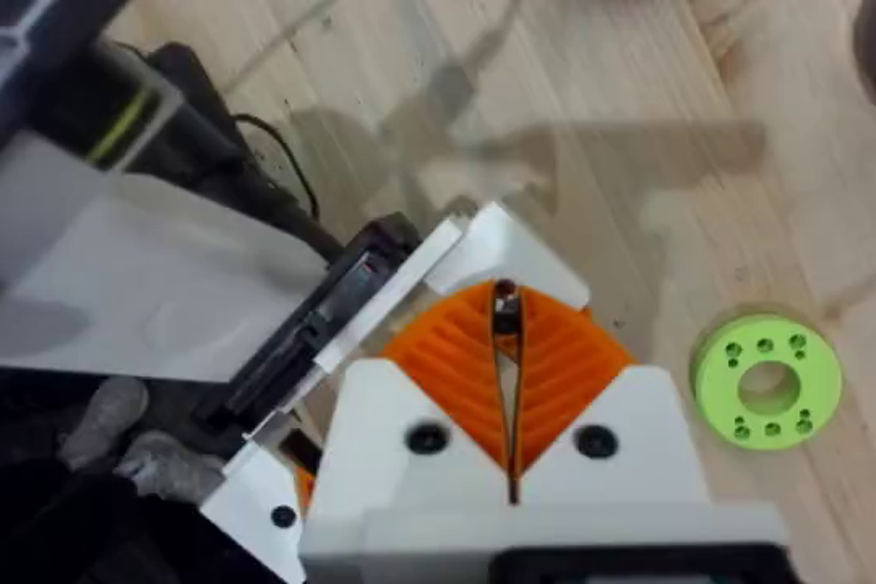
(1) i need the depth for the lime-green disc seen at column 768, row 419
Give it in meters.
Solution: approx. 0.378 m
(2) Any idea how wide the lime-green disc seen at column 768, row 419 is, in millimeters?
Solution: approx. 90 mm
